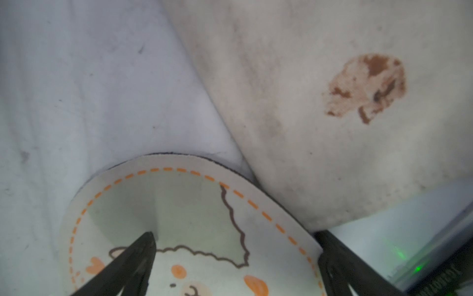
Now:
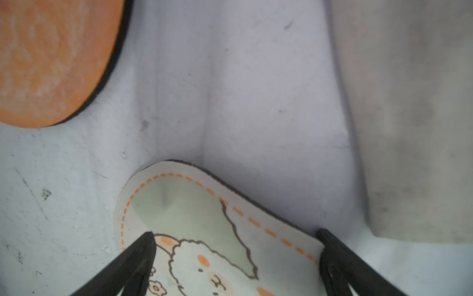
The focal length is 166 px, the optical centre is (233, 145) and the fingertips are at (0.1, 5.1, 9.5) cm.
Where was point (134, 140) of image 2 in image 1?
[17, 174]
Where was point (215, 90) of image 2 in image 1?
[89, 113]
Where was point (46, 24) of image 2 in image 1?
out of view
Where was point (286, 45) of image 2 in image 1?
[144, 67]
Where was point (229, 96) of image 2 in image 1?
[103, 117]
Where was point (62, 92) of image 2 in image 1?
out of view
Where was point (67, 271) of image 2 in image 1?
out of view
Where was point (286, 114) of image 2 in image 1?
[160, 130]
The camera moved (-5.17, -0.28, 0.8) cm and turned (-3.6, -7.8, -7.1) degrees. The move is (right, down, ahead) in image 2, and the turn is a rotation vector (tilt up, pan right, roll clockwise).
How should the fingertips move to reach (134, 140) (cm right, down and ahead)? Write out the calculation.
In image 1: (17, 174)
Lens distortion: small
With the camera's turn undone = (17, 174) rotated by (3.6, 7.8, 7.1) degrees = (69, 138)
Shift in x = 69 - 134 = -65 px
Pixels from centre = 69 - 233 = -164 px
Depth = (focal length * move right - pixels from centre * move ahead) / shift = (166 * (-5.17) - (-164) * 0.8) / (-65) = (-858.22 - (-131.2)) / (-65) = -727.02 / (-65) = 11.2 cm
Right of the camera = (x - centre x) * depth / focal length = (134 - 233) * 11.2 / 166 = -6.7 cm
Down from the camera = (y - centre y) * depth / focal length = (140 - 145) * 11.2 / 166 = -0.3 cm
From the fingertips = (right, down, depth) - fingertips = (-6.7, -0.3, 11.2) - (0.1, 5.1, 9.5) = (-6.8, -5.4, 1.7) cm
Between the fingers? no
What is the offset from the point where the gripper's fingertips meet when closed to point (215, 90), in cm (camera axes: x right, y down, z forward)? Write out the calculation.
In image 1: (89, 113)
Lens distortion: small
With the camera's turn undone = (89, 113) rotated by (3.6, 7.8, 7.1) degrees = (128, 91)
Shift in x = 128 - 215 = -87 px
Pixels from centre = 128 - 233 = -105 px
Depth = (focal length * move right - pixels from centre * move ahead) / shift = (166 * (-5.17) - (-105) * 0.8) / (-87) = (-858.22 - (-84)) / (-87) = -774.22 / (-87) = 8.9 cm
Right of the camera ≈ -1.0 cm
Down from the camera ≈ -2.8 cm
From the fingertips = (right, down, depth) - fingertips = (-1.0, -2.8, 8.9) - (0.1, 5.1, 9.5) = (-1.1, -7.9, -0.6) cm
Between the fingers? no
